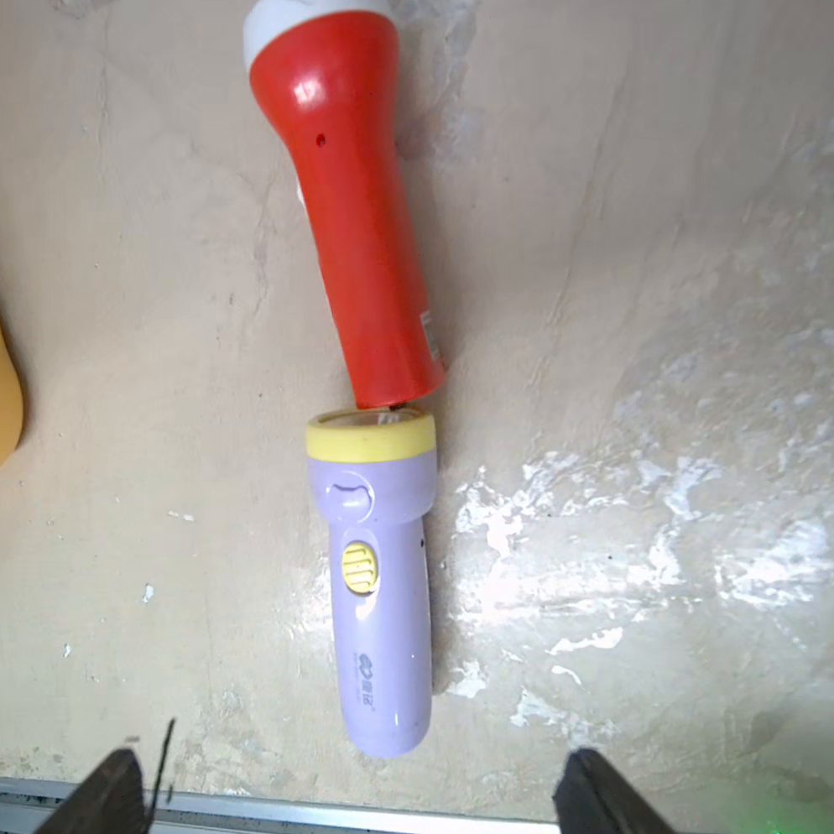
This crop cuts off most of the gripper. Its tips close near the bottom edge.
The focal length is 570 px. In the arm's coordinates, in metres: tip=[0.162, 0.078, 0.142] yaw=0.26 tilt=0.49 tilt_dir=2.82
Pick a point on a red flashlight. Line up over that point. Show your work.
Red flashlight: pixel (321, 34)
Going straight down, the gripper lands at: (501, 542)
Gap right in the picture ≈ -0.048 m
Gap up in the picture ≈ 0.148 m
Picture right, in the arm's axes = (cos(yaw), sin(yaw)) = (cos(0.26), sin(0.26)) = (0.966, 0.257)
Picture up, in the arm's axes = (-sin(yaw), cos(yaw)) = (-0.257, 0.966)
Move = gap right × picture right + gap up × picture up = -0.048 × (0.966, 0.257) + 0.148 × (-0.257, 0.966) = (-0.084, 0.131) m
New position = tip + move = (0.162, 0.078) + (-0.084, 0.131) = (0.078, 0.209) m
Distance to move = √((-0.084)² + 0.131²) = 0.156 m
Lined up before the move (within 0.02 m)? 0.156 ≥ 0.02, so no
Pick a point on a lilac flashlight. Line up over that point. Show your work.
Lilac flashlight: pixel (372, 450)
Going straight down, the gripper lands at: (501, 542)
Gap right in the picture ≈ -0.035 m
Gap up in the picture ≈ 0.037 m
Picture right, in the arm's axes = (cos(yaw), sin(yaw)) = (cos(0.26), sin(0.26)) = (0.966, 0.257)
Picture up, in the arm's axes = (-sin(yaw), cos(yaw)) = (-0.257, 0.966)
Move = gap right × picture right + gap up × picture up = -0.035 × (0.966, 0.257) + 0.037 × (-0.257, 0.966) = (-0.043, 0.027) m
New position = tip + move = (0.162, 0.078) + (-0.043, 0.027) = (0.119, 0.105) m
Distance to move = √((-0.043)² + 0.027²) = 0.051 m
Lined up before the move (within 0.02 m)? 0.051 ≥ 0.02, so no
